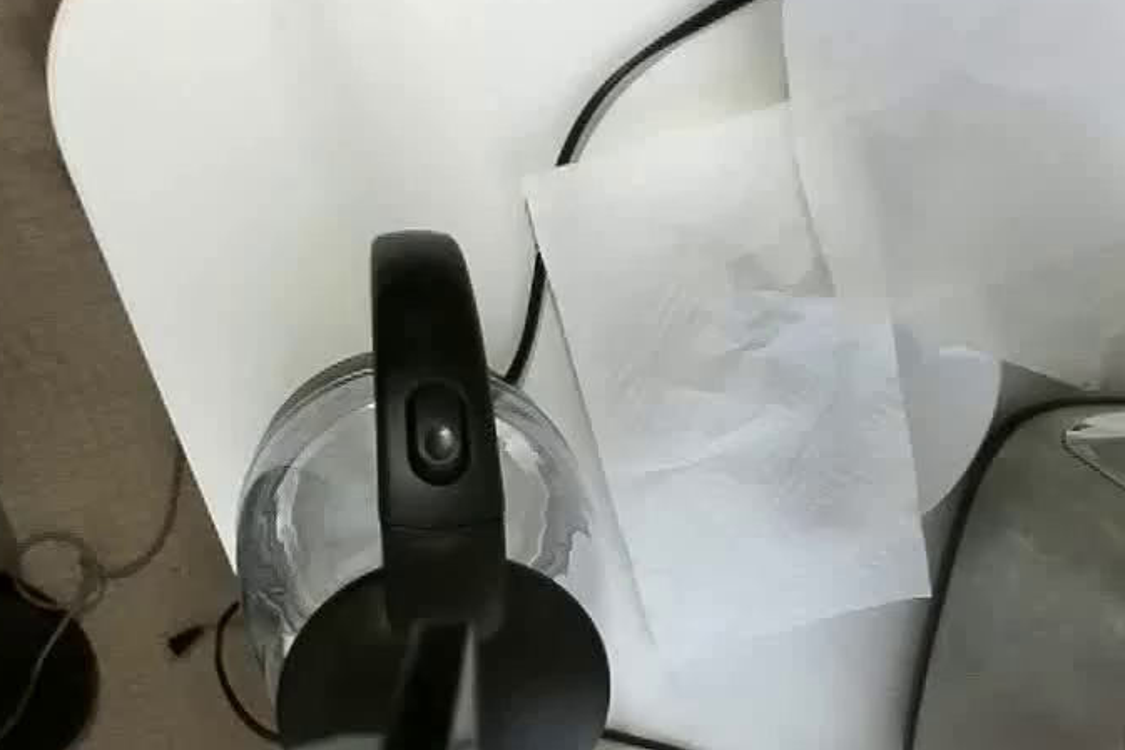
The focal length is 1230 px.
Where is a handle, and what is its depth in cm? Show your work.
Pixel: (442, 488)
Endpoints: (376, 435), (494, 431)
Apparent size = √((494 − 376)² + (435 − 431)²) = 118 px
True size ≈ 3.7 cm
Distance from the camera = focal length × true size / apparent size = 1230 × 3.7 / 118 = 38.6 cm
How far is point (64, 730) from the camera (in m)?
1.411
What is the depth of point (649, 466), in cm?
60.3
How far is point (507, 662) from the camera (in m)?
0.385
